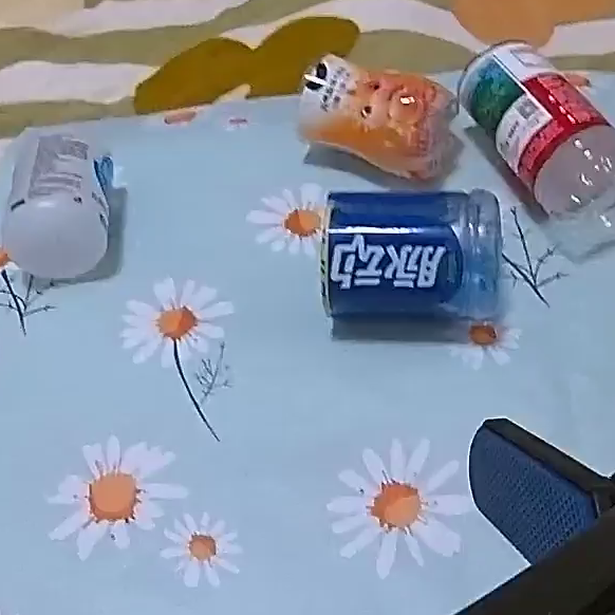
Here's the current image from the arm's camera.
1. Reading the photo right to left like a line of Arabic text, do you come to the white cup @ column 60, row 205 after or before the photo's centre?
after
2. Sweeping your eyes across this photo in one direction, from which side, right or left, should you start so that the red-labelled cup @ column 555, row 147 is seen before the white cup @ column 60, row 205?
right
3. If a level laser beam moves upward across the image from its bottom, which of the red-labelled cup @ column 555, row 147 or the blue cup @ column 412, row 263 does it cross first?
the blue cup
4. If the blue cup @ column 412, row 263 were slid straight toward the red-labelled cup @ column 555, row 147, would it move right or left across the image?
right
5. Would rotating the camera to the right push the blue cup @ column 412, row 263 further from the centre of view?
no
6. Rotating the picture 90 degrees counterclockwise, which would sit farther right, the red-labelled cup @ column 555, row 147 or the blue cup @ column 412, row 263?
the blue cup
